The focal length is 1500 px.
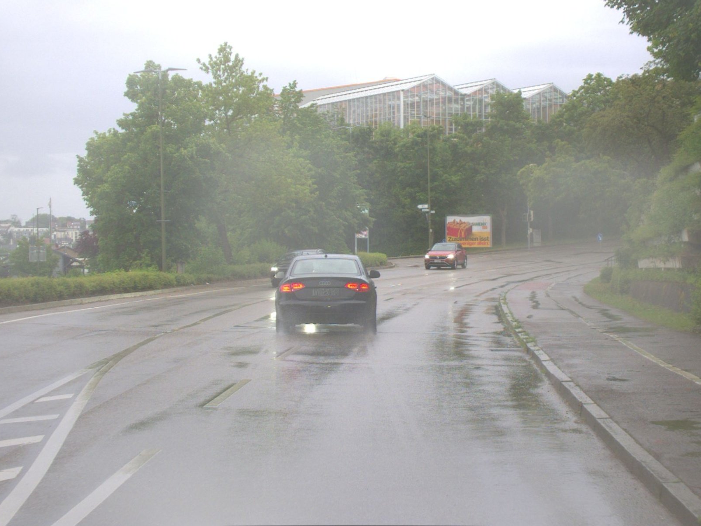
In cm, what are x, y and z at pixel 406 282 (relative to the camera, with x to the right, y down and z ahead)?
(93, 32, 2500)

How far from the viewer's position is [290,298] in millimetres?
24925

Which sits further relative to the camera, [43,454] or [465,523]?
[43,454]

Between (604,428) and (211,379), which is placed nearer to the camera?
(604,428)

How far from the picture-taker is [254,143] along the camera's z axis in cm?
6536

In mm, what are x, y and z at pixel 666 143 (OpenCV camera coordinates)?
(11312, -4245, 53787)

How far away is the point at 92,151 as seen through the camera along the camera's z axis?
193 ft

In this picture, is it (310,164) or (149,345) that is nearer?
(149,345)

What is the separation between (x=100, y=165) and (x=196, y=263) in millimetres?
5408

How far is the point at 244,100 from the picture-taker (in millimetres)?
62731

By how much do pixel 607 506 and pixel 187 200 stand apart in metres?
52.3

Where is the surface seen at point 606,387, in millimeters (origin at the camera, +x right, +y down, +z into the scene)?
(2454, 1185, 14430)

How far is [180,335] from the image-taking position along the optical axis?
2377 cm

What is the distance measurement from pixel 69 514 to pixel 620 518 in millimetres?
2985

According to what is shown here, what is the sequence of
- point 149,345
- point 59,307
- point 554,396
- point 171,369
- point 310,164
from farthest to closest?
point 310,164 → point 59,307 → point 149,345 → point 171,369 → point 554,396

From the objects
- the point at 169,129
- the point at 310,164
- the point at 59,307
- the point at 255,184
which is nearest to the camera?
the point at 59,307

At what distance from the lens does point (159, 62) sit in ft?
197

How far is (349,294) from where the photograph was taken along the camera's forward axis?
24949mm

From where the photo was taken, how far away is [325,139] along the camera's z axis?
7735 centimetres

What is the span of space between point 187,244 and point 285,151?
864 cm

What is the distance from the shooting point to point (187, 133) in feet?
193

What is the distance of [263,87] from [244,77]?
1544 mm

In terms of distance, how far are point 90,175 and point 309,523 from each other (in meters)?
52.8
